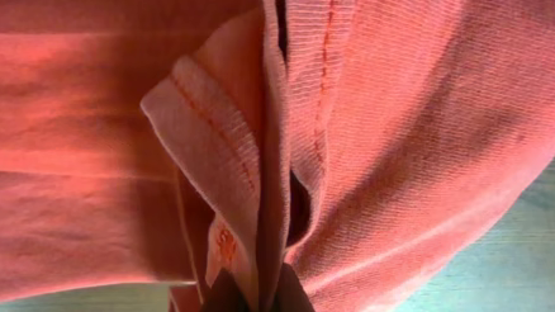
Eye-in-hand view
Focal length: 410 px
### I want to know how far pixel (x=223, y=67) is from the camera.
~10.3cm

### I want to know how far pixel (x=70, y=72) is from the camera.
~11.0cm

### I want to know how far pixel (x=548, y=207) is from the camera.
~22.2cm

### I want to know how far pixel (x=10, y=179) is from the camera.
~13.9cm

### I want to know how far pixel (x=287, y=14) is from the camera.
~10.0cm

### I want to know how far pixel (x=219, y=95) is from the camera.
~10.1cm

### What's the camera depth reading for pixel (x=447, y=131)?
~13.4cm

